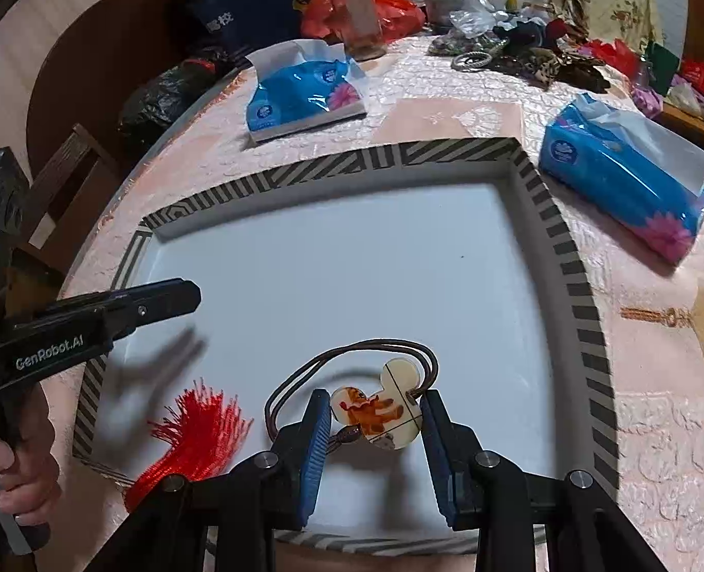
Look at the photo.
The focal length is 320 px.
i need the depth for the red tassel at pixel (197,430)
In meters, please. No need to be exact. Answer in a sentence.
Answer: The camera is separated from the red tassel at pixel (197,430) by 0.16 m.
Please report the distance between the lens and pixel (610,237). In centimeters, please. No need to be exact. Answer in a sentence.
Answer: The estimated depth of pixel (610,237) from the camera is 16 cm.
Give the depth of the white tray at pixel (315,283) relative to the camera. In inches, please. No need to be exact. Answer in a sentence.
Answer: The white tray at pixel (315,283) sits 8 in from the camera.
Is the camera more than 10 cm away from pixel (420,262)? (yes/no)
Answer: Yes.
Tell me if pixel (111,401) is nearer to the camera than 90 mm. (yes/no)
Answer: No.
